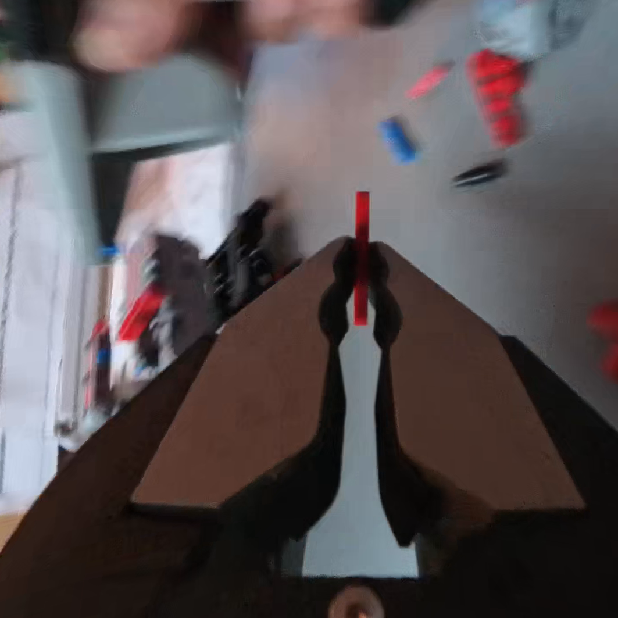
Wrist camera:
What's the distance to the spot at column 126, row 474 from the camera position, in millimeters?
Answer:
I'd estimate 73 mm.
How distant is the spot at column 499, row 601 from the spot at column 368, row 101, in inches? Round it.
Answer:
About 8 in.
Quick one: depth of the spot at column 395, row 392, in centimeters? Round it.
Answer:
The camera is 8 cm from the spot at column 395, row 392.
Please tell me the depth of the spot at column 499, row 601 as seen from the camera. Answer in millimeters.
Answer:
Roughly 50 mm from the viewpoint.
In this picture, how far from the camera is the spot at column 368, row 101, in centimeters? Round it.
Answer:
Approximately 21 cm.
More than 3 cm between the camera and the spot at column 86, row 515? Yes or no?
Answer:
yes
